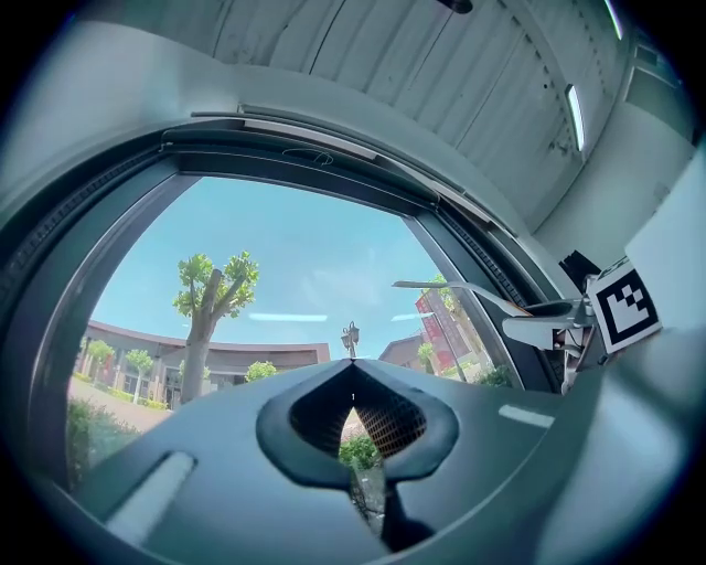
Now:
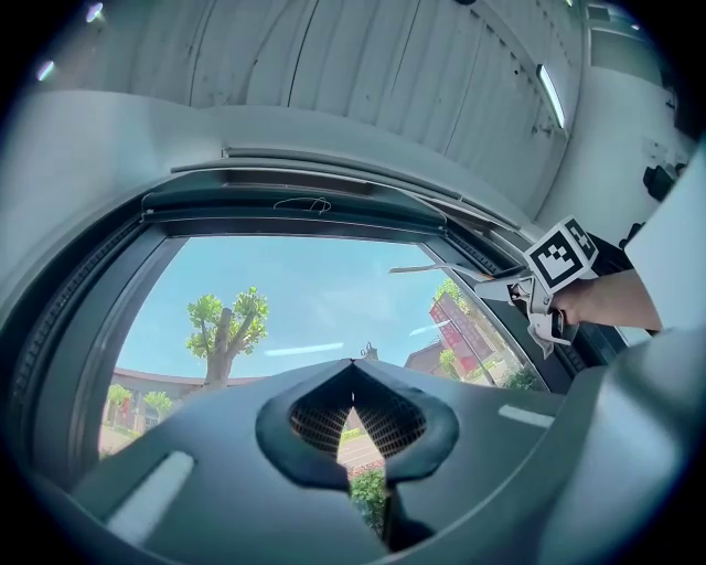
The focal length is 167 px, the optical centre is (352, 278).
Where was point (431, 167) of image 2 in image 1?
[441, 157]
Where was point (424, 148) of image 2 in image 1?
[437, 137]
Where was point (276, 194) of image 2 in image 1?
[287, 144]
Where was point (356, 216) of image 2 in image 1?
[355, 175]
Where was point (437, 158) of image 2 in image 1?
[448, 150]
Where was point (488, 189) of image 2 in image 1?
[493, 191]
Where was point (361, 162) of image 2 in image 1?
[372, 139]
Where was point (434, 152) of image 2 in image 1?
[446, 144]
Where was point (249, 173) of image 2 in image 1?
[261, 132]
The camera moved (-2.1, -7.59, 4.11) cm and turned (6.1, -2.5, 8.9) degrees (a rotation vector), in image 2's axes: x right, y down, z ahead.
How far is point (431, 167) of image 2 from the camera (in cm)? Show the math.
In image 1: (441, 157)
Lens distortion: too large to triangulate
Estimated depth ≈ 119.2 cm
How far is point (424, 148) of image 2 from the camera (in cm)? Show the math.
In image 1: (437, 137)
Lens distortion: too large to triangulate
Estimated depth ≈ 116.6 cm
